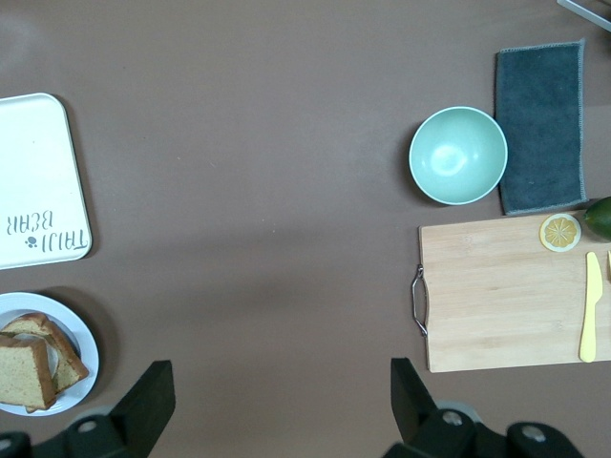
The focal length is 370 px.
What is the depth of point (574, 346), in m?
0.570
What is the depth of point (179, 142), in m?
0.575
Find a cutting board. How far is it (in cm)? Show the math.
Position in the image: (508, 296)
Endpoints: (513, 217), (523, 365)
Span in pixels = sqrt((523 - 513)^2 + (365 - 217)^2) = 148 px
True span: about 23.7 cm
Depth = focal length * true span / span in pixels = 370 * 23.7 / 148 = 59.2 cm
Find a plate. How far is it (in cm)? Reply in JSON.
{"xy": [15, 304], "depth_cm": 59.6}
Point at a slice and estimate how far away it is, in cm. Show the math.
Position in the image: (26, 385)
Endpoints: (28, 340), (28, 407)
Span in pixels = 407 - 340 = 67 px
True span: about 10.3 cm
Depth = focal length * true span / span in pixels = 370 * 10.3 / 67 = 56.9 cm
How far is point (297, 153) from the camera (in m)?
0.568
